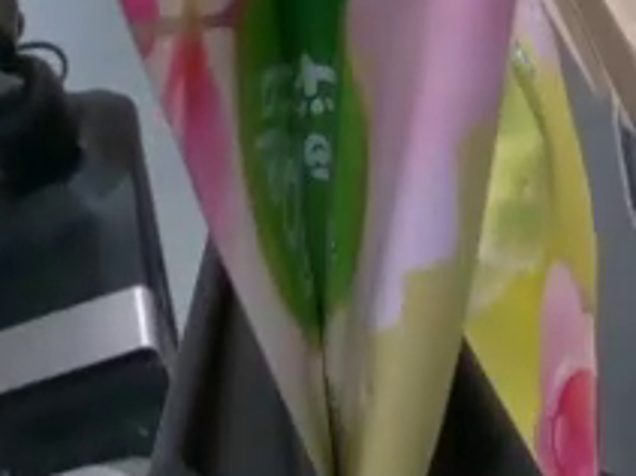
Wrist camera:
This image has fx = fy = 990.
(1) Determine the distance from the surface at (134, 408) to the surface at (67, 263). [centimetres]
Solution: 11.1 cm
(2) Determine the distance from the surface at (22, 134) to the surface at (97, 106). [centimetres]
Solution: 7.1 cm
(3) Determine the distance from the surface at (97, 335) to the surface at (158, 323). [centimetres]
Solution: 3.7 cm
(4) From this vantage point, how far off is the surface at (134, 408) in centimetres?
Solution: Depth: 57.5 cm.
(5) depth check: the surface at (97, 106) beyond the surface at (97, 335)?
Solution: Yes
(6) Camera-to-surface at (158, 323) range in centimetres?
Solution: About 58.2 cm from the camera.
(7) depth of the surface at (103, 58)
[centimetres]
Solution: Roughly 208.3 cm from the viewpoint.
(8) depth from camera for the surface at (67, 263)
[centimetres]
Solution: 62.4 cm.
